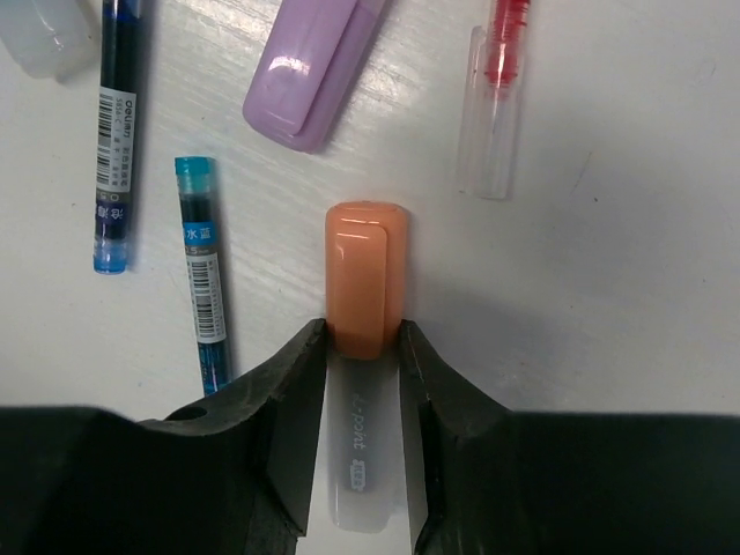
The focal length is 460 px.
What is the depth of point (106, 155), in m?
0.13
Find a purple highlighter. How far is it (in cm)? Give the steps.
Pixel: (319, 37)
Opposite edges: (266, 45), (352, 80)
Span in pixels = √((352 - 266)² + (80 - 45)²) = 93 px
Real span ≈ 2.3 cm
Depth = focal length · real span / span in pixels = 460 · 2.3 / 93 = 11.4 cm
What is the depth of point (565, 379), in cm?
14.8
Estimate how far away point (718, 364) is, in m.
0.14
